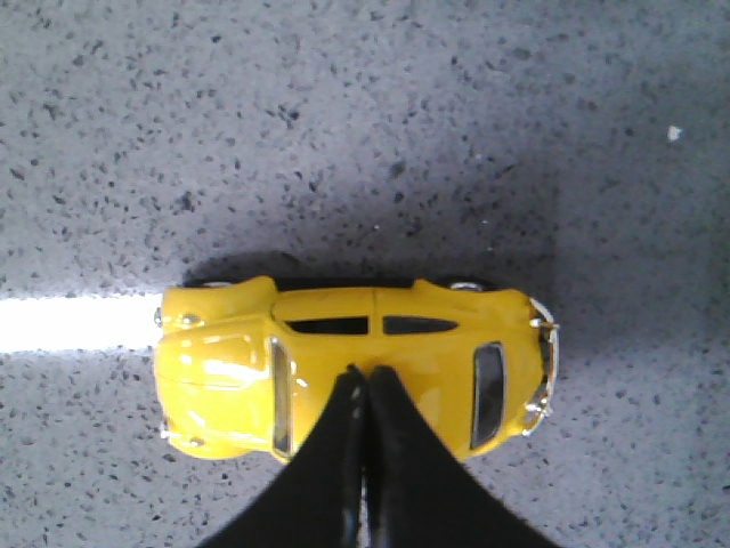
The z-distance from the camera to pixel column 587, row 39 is 0.153 meters.
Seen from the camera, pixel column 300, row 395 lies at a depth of 0.129 meters.
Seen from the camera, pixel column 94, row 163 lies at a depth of 0.157 meters.
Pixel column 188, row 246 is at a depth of 0.161 meters.
